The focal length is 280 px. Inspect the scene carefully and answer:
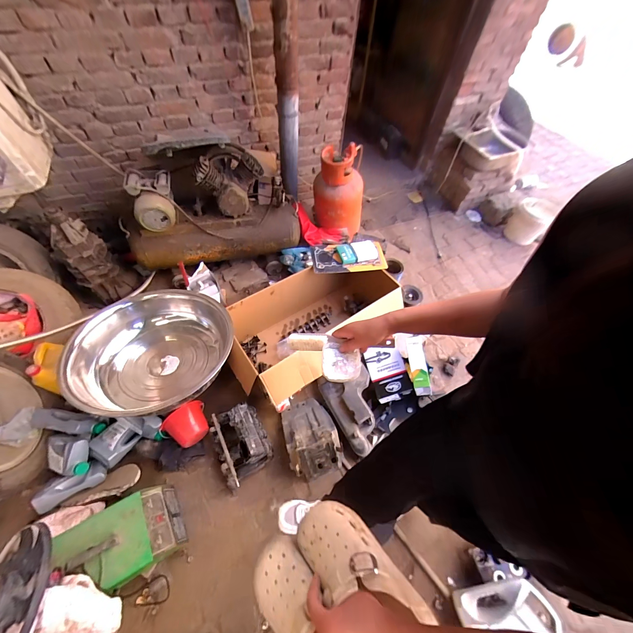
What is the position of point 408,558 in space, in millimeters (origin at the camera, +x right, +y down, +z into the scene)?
(367, 961, 1103)

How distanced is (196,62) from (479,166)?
6.586 ft

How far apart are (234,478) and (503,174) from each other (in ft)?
8.905

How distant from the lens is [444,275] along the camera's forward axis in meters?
1.928

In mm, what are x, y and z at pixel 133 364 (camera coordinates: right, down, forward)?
(-762, 199, 1154)

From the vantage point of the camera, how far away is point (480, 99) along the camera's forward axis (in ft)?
6.459

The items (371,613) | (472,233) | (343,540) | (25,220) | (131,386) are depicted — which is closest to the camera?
(371,613)

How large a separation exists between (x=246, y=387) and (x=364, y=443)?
56.9 cm

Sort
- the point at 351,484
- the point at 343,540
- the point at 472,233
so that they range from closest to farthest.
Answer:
1. the point at 343,540
2. the point at 351,484
3. the point at 472,233

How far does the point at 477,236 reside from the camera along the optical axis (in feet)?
7.014

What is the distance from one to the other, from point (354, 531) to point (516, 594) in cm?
98.8

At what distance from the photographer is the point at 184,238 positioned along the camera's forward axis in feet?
4.855

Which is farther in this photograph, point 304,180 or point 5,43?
point 304,180

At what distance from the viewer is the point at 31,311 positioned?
127.8 cm

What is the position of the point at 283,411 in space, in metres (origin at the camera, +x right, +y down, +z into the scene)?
(-0.161, 0.459, 1.347)

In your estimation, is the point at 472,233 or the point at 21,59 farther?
the point at 472,233

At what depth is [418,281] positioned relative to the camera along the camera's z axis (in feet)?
6.166

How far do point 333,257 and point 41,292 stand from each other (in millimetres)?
1428

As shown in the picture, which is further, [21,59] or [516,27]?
[516,27]

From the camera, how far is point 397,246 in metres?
2.037

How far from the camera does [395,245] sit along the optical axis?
6.670 feet

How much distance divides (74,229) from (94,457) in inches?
40.96

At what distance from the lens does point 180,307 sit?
4.051 feet
